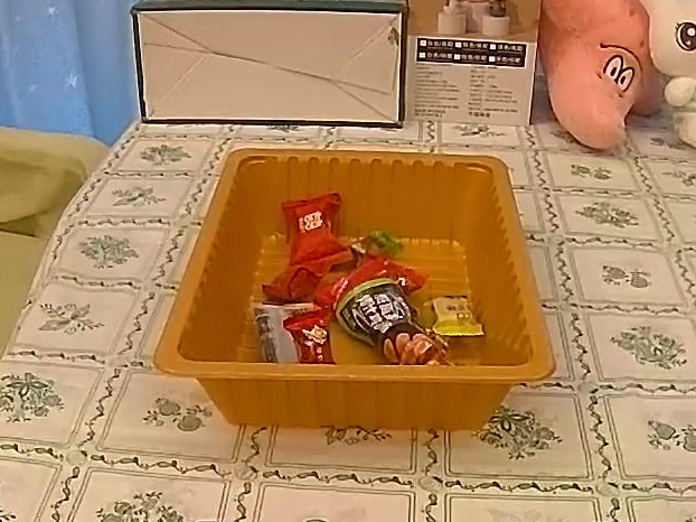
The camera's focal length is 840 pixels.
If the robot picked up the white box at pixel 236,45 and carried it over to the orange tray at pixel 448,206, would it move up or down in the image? down
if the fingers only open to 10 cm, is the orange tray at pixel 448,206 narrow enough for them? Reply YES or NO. NO
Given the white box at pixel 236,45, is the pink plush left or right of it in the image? right
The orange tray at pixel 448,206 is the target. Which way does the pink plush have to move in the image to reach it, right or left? left
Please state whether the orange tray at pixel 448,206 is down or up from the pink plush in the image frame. down
